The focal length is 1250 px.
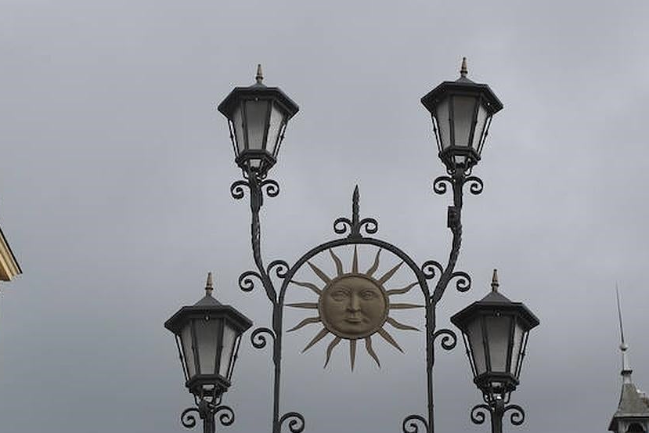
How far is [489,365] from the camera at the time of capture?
927 centimetres

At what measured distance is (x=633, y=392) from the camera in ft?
133

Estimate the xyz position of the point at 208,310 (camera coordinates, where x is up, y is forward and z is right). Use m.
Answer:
(-0.70, 9.29, -0.86)

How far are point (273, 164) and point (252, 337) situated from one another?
1642 millimetres

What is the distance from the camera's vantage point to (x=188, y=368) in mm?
9384

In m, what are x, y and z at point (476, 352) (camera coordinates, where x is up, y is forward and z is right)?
(-1.02, 9.34, 1.14)

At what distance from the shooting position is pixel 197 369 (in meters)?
9.29

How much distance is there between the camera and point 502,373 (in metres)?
9.26

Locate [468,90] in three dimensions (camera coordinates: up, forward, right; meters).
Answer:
(1.04, 10.38, 1.19)

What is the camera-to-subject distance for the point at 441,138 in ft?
34.4

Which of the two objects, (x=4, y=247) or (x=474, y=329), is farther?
(x=4, y=247)

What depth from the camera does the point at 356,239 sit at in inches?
388

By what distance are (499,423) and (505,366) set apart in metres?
0.43

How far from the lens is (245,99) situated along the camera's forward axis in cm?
1039

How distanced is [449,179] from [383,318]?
1625 millimetres

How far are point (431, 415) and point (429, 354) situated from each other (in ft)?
1.57

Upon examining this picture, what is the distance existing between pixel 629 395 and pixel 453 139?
105 ft

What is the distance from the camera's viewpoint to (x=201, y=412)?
9274 millimetres

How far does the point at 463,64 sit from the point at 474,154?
88 centimetres

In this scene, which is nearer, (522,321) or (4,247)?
(522,321)
